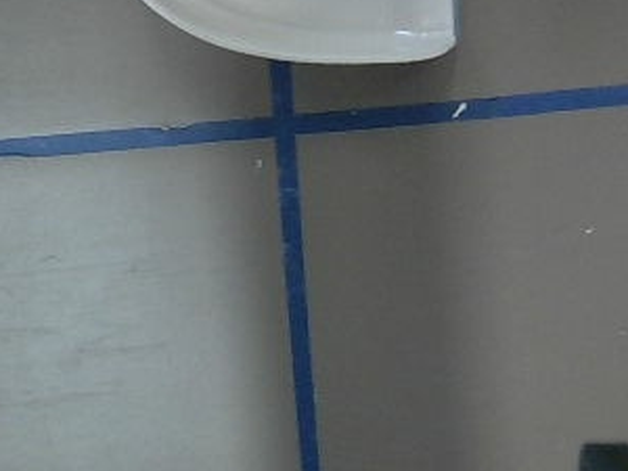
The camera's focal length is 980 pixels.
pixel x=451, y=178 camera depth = 47.8 cm.
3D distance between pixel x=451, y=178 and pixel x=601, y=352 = 12.1 cm.
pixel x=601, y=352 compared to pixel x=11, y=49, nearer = Pixel x=11, y=49.
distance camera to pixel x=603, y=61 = 47.2 cm.
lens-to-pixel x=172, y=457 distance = 49.9 cm.
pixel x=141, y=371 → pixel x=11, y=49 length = 16.9 cm.
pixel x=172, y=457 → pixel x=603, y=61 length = 28.5 cm.
